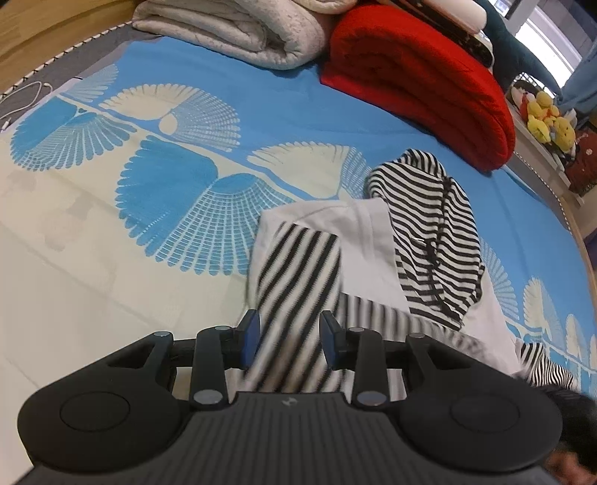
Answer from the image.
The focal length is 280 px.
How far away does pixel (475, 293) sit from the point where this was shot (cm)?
About 37.0cm.

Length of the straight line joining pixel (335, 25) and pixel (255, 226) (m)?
About 0.573m.

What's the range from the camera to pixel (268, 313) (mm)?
About 265mm.

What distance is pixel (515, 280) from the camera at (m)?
About 0.464m.

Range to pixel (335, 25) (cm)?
About 50.9cm.

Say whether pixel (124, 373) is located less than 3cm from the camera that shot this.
No.

